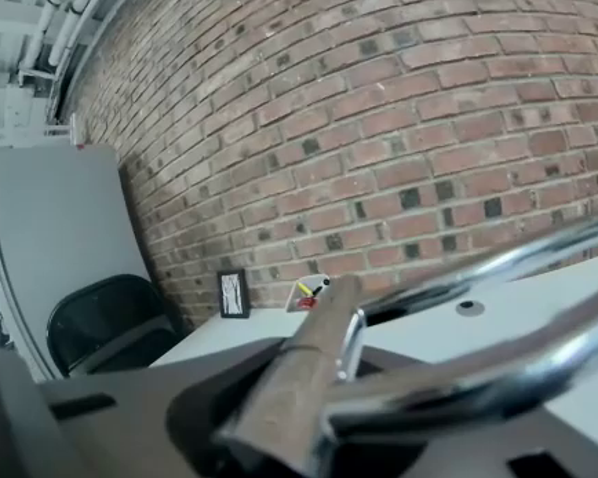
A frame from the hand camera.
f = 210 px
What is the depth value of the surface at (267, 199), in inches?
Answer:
21.0 in.
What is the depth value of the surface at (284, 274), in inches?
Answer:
22.6 in.
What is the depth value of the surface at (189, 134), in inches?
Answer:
22.6 in.
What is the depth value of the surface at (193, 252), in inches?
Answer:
27.4 in.
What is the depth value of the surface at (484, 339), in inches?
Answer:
9.9 in.
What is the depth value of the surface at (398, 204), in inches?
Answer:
16.5 in.
